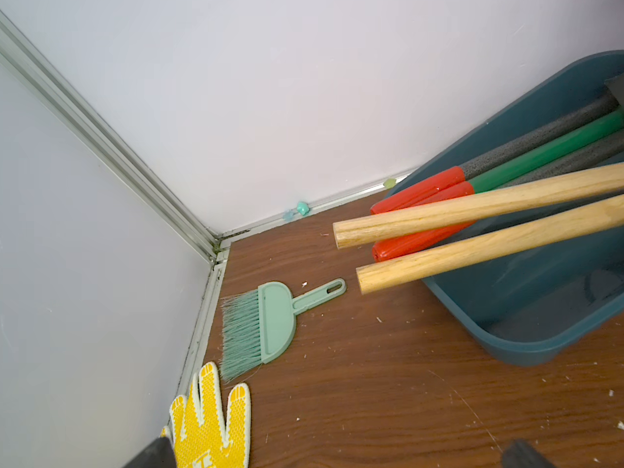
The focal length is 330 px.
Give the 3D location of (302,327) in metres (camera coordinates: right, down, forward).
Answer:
(-0.011, 0.116, 0.427)

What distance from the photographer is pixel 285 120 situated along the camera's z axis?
1.630 feet

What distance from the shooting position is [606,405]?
246mm

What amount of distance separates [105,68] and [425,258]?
1.503 feet

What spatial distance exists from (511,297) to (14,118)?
1.925 ft

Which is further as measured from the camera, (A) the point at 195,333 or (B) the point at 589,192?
(A) the point at 195,333

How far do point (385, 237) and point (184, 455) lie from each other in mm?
336

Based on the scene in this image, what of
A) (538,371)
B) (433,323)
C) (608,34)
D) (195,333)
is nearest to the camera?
(538,371)

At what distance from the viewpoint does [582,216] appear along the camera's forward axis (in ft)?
0.906

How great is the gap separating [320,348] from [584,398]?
260 millimetres

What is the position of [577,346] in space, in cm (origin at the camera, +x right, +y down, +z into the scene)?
(24.2, 9.6, 27.9)

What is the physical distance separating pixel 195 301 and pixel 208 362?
0.500 feet

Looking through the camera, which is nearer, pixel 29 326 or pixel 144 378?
pixel 29 326

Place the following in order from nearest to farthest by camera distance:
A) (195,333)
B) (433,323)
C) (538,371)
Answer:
1. (538,371)
2. (433,323)
3. (195,333)

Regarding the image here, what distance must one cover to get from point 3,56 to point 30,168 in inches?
4.75

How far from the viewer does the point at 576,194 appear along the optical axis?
0.922 feet

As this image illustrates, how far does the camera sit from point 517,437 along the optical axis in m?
0.259

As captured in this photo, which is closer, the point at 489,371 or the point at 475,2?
the point at 489,371

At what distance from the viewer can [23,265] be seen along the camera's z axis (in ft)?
1.260

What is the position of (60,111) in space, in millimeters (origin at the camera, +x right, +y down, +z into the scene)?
(-320, -145, 462)

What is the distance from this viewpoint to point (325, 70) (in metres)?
0.446

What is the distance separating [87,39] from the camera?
17.26 inches

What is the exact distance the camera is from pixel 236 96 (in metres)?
0.477
